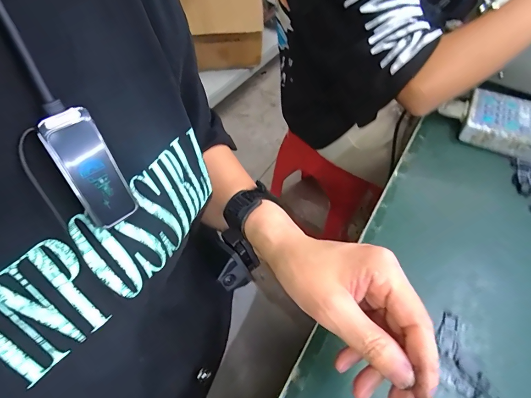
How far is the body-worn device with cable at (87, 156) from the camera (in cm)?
17.5
